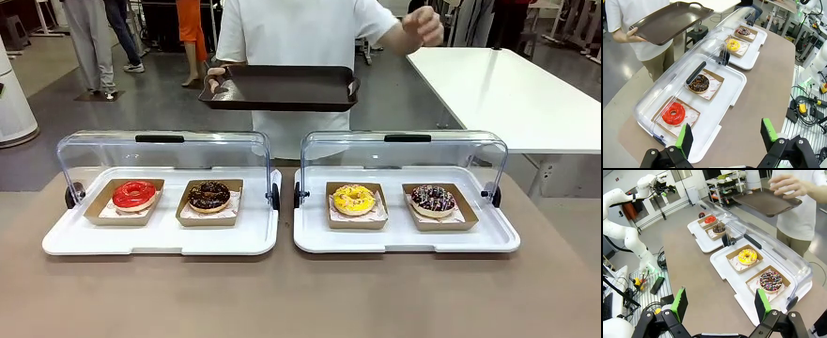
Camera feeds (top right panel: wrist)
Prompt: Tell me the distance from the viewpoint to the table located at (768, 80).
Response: 64.0 centimetres

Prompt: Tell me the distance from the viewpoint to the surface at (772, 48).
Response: 79.9 centimetres

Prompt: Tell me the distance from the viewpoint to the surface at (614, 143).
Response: 103.3 centimetres

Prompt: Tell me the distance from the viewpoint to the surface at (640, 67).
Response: 166.0 centimetres

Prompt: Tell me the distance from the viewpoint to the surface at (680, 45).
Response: 201.0 centimetres

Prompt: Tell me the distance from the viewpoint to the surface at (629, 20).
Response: 50.2 centimetres

